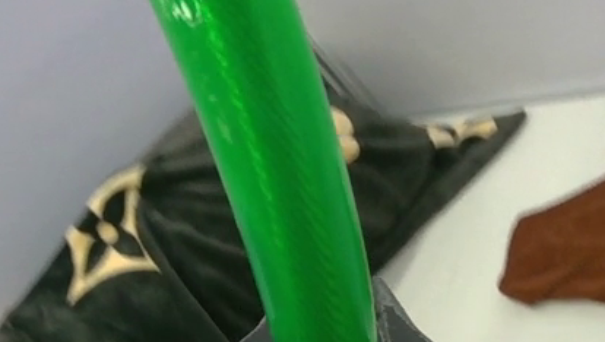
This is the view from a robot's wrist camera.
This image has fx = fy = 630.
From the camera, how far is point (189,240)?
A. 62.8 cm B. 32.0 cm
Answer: A
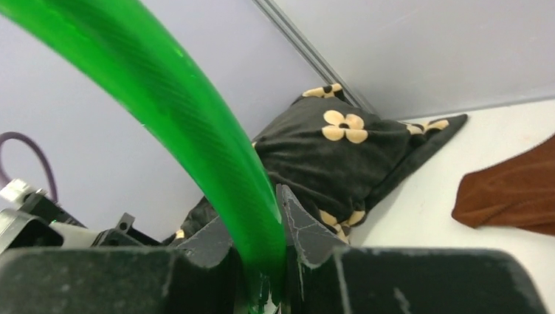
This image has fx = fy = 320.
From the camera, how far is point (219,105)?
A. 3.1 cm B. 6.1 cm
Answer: B
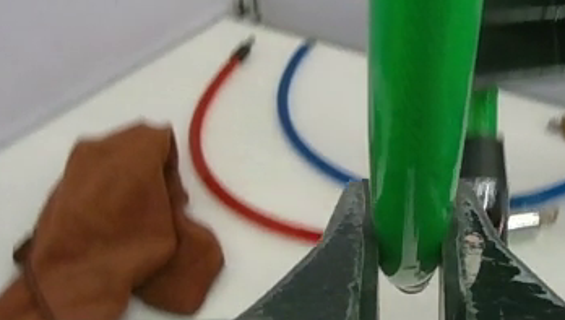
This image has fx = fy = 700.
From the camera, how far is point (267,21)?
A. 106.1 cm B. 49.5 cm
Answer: A
